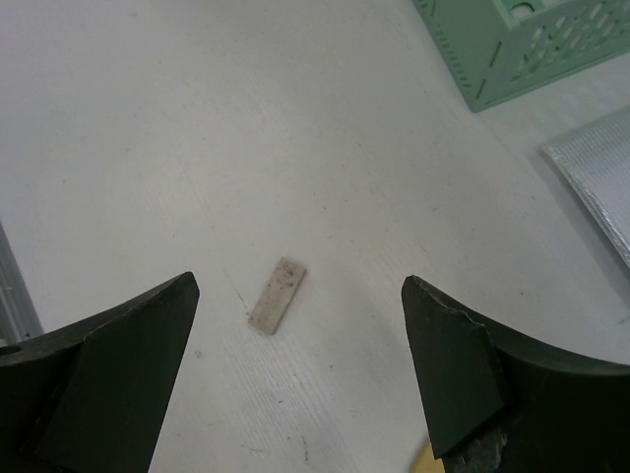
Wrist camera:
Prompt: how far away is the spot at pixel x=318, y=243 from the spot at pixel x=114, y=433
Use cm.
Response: 21.1cm.

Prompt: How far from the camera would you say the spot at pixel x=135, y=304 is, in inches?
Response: 4.3in.

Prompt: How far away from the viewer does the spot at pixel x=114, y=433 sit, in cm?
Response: 9.0cm.

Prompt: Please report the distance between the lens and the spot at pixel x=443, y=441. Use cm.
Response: 10.5cm.

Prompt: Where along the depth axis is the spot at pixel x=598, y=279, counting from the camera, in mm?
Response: 253mm.

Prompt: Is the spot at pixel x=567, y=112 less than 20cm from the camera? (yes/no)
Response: No.

